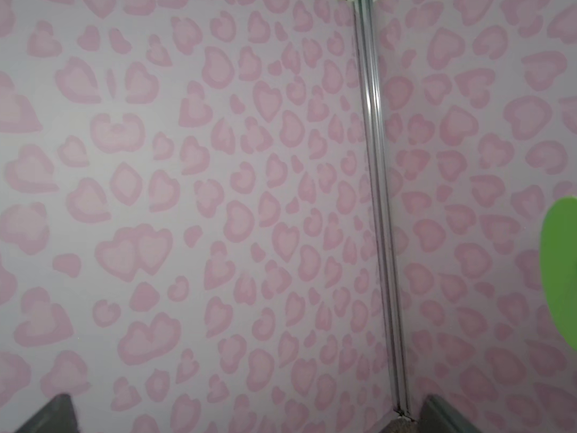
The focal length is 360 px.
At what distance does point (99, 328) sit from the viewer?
48.8 cm

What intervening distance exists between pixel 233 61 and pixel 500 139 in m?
0.531

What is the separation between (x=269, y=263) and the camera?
703 millimetres

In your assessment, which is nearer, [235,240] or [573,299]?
[573,299]

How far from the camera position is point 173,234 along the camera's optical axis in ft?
1.869

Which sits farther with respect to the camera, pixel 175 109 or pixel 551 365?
pixel 551 365

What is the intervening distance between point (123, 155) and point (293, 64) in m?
0.409

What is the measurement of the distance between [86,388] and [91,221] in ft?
0.718

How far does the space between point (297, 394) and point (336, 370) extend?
0.399 ft

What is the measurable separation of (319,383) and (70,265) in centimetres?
55.7

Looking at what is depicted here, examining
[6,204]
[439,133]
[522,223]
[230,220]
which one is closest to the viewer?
[6,204]

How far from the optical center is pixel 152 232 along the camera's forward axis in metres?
0.545

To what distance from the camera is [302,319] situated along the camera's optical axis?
755 millimetres

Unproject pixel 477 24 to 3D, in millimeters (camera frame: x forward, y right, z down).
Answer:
(737, 357, -347)

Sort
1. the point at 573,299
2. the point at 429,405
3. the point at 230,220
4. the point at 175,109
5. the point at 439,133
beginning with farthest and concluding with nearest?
the point at 439,133 > the point at 230,220 > the point at 175,109 > the point at 573,299 > the point at 429,405

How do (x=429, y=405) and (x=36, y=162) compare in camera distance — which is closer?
(x=429, y=405)

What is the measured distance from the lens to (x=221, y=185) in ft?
2.079

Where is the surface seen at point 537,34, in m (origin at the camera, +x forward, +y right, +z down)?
(0.680, 0.428, -0.296)

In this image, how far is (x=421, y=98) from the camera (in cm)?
82.9

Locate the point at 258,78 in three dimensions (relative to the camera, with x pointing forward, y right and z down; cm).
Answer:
(69.5, -6.2, -25.4)

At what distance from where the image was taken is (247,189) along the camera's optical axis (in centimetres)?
67.2

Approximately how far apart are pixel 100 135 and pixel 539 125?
749 mm

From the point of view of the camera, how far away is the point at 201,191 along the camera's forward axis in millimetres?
607
